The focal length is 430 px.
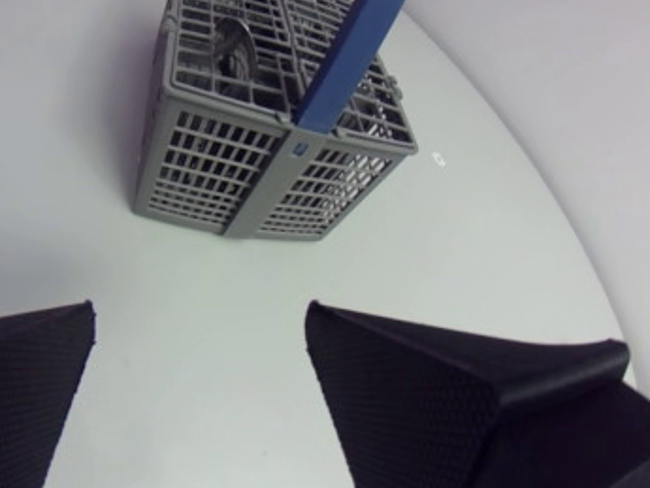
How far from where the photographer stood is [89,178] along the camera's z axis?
0.26 metres

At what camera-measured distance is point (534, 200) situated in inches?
22.97

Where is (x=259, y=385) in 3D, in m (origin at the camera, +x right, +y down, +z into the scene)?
(-0.037, 0.089, 0.256)

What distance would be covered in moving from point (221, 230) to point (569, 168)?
0.60 m

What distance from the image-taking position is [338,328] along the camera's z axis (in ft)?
0.33

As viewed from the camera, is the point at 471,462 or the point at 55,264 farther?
the point at 55,264

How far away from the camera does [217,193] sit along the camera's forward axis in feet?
0.82

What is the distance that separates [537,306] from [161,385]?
16.56 inches

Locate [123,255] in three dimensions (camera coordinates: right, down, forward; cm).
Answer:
(-12.5, 0.9, 24.8)

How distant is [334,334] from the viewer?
101mm

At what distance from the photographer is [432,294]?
37.4 centimetres

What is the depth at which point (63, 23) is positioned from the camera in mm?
309

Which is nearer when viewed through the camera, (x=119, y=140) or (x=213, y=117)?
(x=213, y=117)

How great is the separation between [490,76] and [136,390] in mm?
705

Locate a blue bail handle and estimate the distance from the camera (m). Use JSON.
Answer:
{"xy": [377, 12], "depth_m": 0.158}

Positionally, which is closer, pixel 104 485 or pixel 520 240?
pixel 104 485

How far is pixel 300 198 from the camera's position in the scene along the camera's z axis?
0.27 meters

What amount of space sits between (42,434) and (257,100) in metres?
0.18
